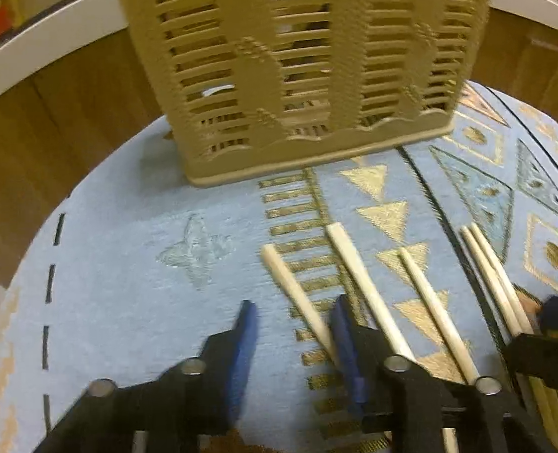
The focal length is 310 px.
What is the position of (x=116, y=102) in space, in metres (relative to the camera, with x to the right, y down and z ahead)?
(-0.188, -0.143, 0.296)

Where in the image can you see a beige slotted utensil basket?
(296, 44)

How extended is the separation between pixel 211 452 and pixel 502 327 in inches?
5.54

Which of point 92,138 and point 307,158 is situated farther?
point 92,138

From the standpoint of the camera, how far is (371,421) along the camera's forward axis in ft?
0.210

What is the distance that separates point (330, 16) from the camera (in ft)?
0.340

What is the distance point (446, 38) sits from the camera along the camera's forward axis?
121mm

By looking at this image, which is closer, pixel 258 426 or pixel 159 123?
pixel 258 426

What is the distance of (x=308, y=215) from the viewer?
0.511 feet

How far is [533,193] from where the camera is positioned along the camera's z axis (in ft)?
0.487

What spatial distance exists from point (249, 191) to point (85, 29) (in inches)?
9.68

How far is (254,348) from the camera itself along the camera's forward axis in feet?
0.382

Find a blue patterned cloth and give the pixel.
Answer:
(122, 302)

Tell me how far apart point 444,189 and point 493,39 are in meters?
0.400

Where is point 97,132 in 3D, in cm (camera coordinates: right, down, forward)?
(-22.7, -11.7, 32.0)

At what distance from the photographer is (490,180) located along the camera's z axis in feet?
0.514

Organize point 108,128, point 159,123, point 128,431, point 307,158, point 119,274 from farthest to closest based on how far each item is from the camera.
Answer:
point 108,128
point 159,123
point 307,158
point 119,274
point 128,431

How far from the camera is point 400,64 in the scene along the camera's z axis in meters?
0.130

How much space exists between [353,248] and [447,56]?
0.118m
